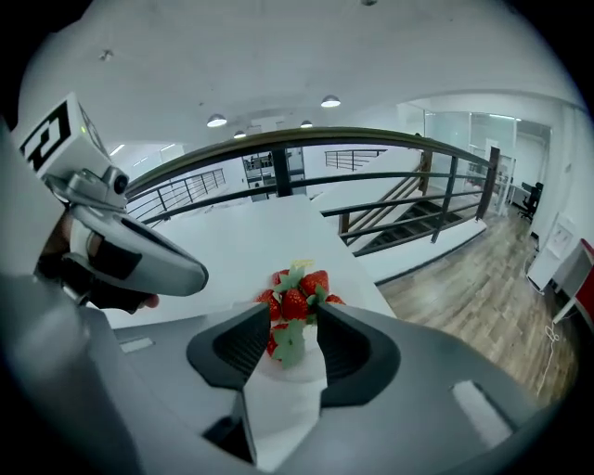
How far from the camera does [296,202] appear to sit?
46.4 centimetres

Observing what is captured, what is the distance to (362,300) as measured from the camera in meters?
0.15

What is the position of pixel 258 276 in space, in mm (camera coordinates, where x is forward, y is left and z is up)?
(207, 59, -63)

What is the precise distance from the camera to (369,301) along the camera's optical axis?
0.487ft

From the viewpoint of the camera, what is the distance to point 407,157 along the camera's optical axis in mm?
2109

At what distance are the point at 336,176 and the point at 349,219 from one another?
1.96 m

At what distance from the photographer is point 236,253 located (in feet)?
0.86

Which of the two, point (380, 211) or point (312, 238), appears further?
point (380, 211)

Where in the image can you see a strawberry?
[278, 339]

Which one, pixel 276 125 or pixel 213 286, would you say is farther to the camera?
pixel 276 125

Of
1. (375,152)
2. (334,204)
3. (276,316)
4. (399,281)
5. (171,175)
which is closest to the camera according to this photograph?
(276,316)

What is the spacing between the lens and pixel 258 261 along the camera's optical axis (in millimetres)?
237

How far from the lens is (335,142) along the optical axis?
1.817ft

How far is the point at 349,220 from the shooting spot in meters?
2.57

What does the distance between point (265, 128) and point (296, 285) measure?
6759 mm

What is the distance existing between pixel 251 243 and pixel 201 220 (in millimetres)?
312

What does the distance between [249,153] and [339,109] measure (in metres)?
6.14

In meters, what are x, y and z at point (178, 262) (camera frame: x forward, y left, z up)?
(0.089, 0.092, -0.021)
